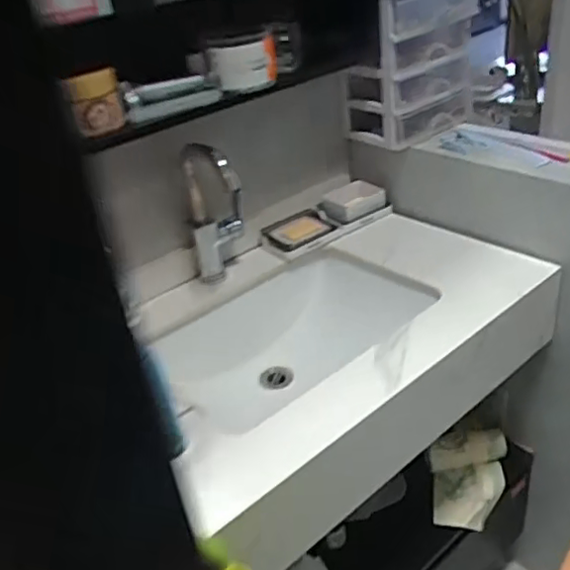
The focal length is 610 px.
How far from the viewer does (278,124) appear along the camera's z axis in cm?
107.3

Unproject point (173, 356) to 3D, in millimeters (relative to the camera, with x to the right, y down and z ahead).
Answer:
(-202, 130, 1110)

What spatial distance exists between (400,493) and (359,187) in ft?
2.05

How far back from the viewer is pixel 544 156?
3.397ft

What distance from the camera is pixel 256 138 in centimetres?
107.6

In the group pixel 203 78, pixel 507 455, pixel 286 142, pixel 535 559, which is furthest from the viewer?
pixel 535 559

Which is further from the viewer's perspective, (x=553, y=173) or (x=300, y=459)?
(x=553, y=173)

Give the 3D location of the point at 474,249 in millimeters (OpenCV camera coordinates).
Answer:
(347, -64, 1119)

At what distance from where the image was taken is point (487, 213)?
1.09m

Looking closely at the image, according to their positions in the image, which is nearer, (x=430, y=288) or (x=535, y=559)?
(x=430, y=288)

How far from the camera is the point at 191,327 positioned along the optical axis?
3.637 feet

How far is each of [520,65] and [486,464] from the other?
78.77 inches

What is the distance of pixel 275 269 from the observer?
3.753 feet

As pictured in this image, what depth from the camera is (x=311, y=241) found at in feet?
3.89

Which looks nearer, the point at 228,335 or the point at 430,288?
the point at 430,288

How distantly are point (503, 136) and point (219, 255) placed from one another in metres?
0.57

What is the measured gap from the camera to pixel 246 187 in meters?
1.22

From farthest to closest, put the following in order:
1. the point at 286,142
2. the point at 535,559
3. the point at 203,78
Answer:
the point at 535,559, the point at 286,142, the point at 203,78

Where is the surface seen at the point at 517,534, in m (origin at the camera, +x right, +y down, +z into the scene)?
(0.543, 0.585, 1.432)

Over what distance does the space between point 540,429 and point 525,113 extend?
1476 mm

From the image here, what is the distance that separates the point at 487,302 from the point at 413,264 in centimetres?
15.1

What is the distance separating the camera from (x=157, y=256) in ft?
3.39

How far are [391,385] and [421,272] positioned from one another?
27.2cm
